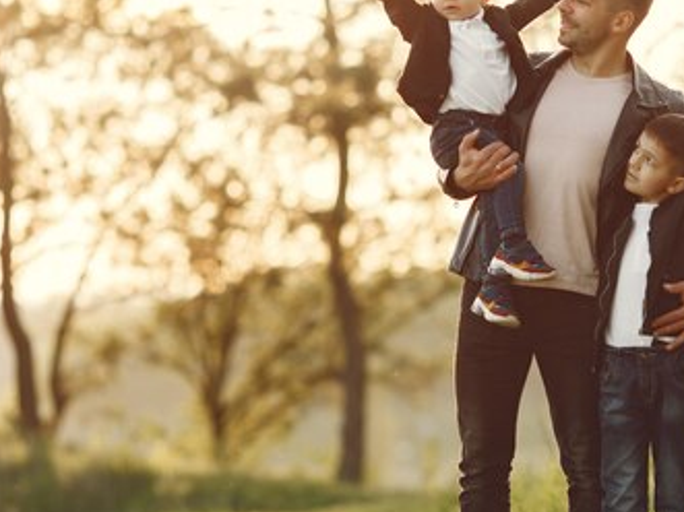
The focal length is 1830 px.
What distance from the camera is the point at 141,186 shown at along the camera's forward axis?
94.3 feet

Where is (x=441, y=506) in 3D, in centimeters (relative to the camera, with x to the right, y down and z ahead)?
(67, 170, 1236)

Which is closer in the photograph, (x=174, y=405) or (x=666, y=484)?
(x=666, y=484)

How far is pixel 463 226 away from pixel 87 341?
29563mm

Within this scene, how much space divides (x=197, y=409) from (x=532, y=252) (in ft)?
97.0

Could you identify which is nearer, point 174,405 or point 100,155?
point 100,155

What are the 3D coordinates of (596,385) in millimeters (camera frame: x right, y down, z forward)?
(801, 407, 5741)

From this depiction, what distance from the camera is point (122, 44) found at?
23452 mm

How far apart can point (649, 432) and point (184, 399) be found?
30.2 meters

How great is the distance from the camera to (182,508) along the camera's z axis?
17.1 metres

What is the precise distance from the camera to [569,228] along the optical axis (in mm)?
5703

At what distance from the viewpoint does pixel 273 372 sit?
34140 millimetres

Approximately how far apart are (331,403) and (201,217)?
6.31 metres

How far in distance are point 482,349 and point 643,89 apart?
3.15ft

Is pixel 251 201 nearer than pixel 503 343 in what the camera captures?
No

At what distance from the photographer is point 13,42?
23.1m

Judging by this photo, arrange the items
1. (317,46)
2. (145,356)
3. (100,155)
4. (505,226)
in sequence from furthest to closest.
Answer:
(145,356), (100,155), (317,46), (505,226)

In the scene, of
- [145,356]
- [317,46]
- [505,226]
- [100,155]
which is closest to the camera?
[505,226]

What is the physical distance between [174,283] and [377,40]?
10793 mm

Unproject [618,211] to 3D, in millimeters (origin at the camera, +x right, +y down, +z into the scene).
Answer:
(866, -139, 5707)

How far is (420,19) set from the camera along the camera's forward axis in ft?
18.6

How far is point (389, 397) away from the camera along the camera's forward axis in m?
35.1

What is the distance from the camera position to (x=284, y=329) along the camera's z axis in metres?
34.0
